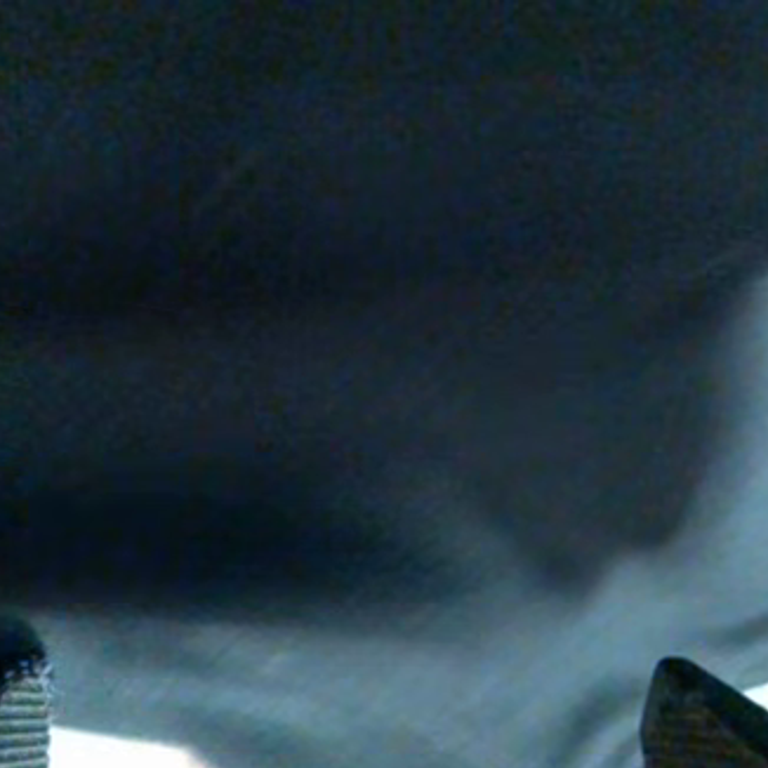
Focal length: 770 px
Find: distance between gripper tips and the black fabric at (286, 345).
Answer:
Approx. 46mm
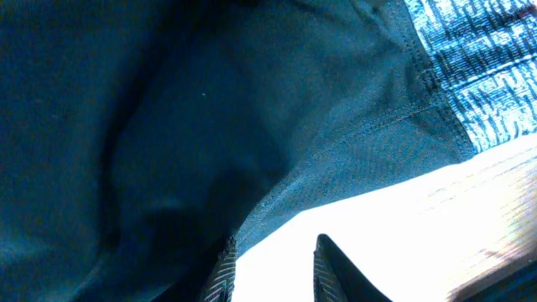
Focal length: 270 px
Find: distance between gripper tips and the black fabric at (204, 113).
Answer:
Approx. 63mm
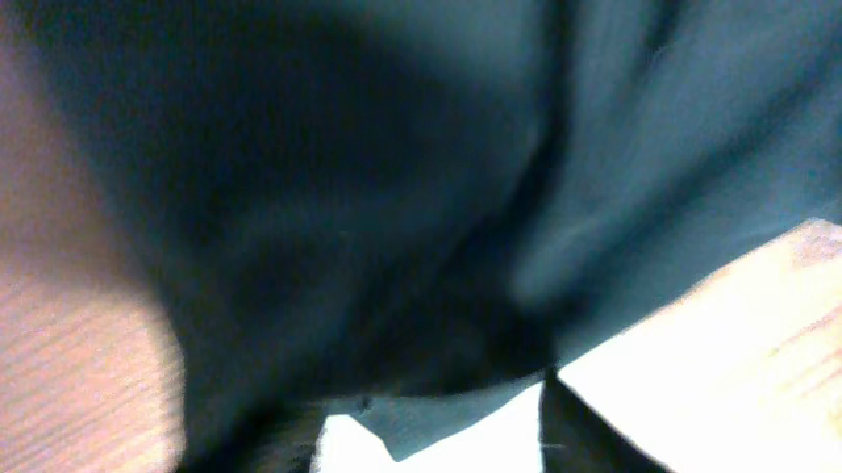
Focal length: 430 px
Find: distance between gripper tips and the black cloth at (428, 183).
Answer:
Approx. 58mm
